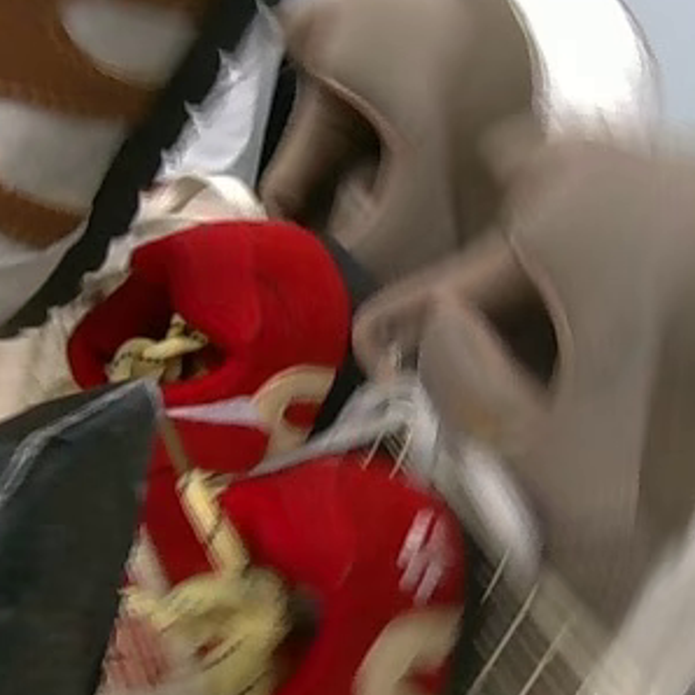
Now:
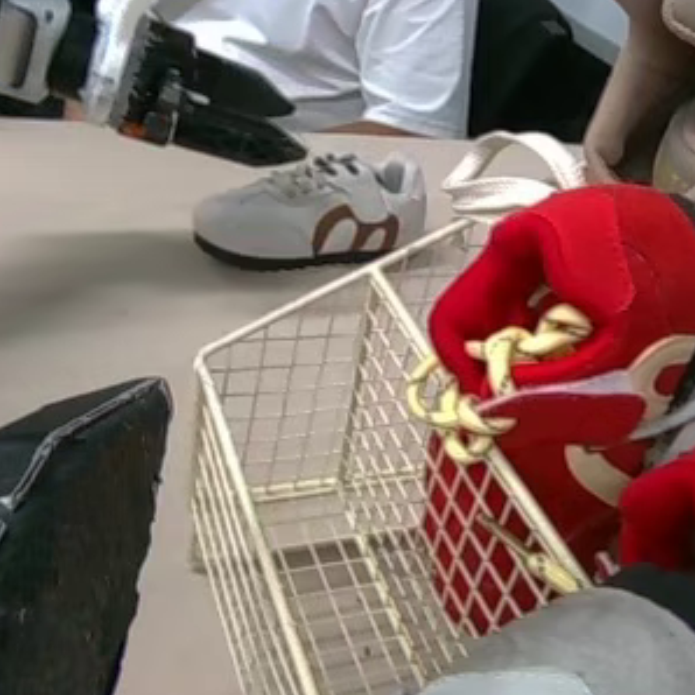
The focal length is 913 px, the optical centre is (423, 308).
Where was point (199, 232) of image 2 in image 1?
out of view
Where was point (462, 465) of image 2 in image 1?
hidden
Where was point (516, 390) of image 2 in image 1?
hidden
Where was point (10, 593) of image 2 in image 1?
on the gripper
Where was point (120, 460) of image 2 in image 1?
on the gripper
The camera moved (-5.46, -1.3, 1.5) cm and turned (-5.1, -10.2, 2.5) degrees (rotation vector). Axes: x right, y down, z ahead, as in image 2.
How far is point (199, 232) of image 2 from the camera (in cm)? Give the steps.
In image 1: out of view, so can't triangulate
Depth ≈ 56.2 cm
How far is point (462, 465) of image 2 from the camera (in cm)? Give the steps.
In image 1: hidden, so can't triangulate
Depth ≈ 26.1 cm
